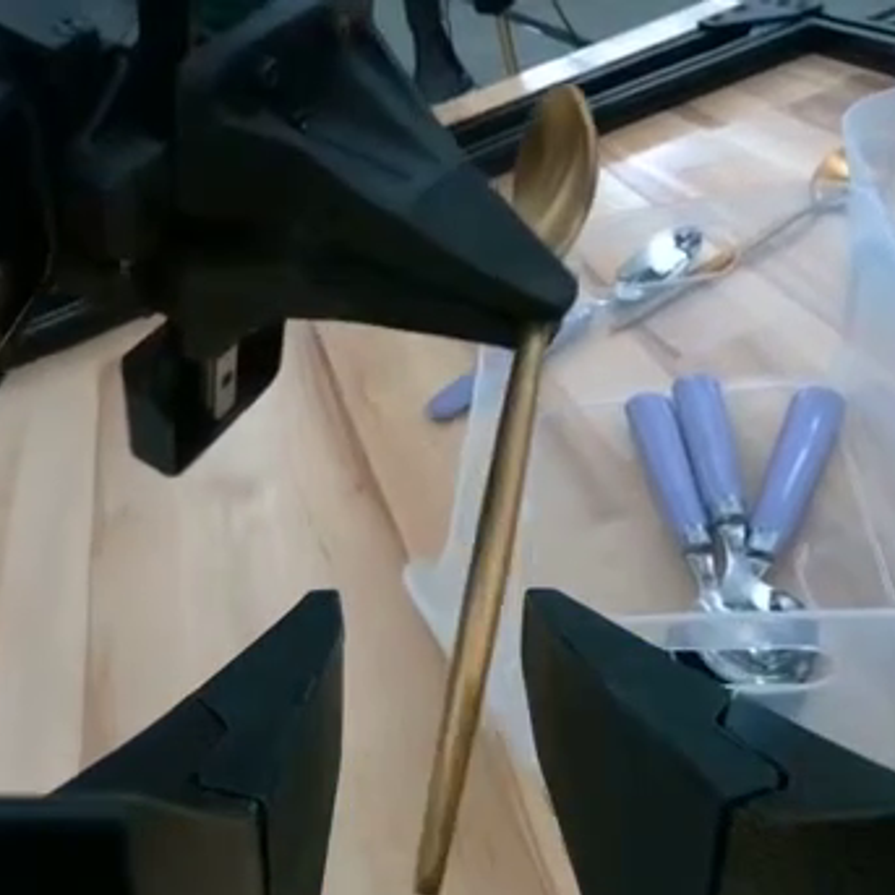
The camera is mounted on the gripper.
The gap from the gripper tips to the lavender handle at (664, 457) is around 23 centimeters.
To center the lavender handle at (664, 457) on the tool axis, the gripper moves 10 centimeters right and 5 centimeters down.
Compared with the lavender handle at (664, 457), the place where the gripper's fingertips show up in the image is lower.
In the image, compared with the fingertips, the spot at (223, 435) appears higher.
